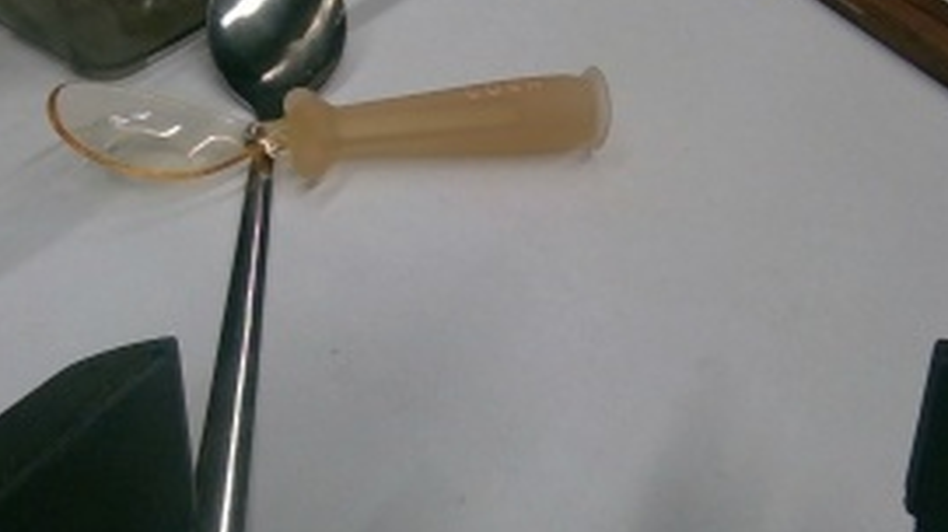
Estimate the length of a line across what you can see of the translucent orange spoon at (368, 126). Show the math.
True span ~ 13.6 cm
Edges: (61, 134), (607, 120)
Apparent span = sqrt((607 - 61)**2 + (134 - 120)**2) = 546 px
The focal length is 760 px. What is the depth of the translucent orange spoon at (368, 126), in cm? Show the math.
Depth = focal length * true span / apparent span = 760 * 13.6 / 546 = 18.9 cm
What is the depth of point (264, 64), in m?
0.20
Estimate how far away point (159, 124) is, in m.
0.19
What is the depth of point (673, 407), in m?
0.15
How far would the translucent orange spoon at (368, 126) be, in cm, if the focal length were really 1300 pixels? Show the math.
Depth = focal length * true span / apparent span = 1300 * 13.6 / 546 = 32.4 cm
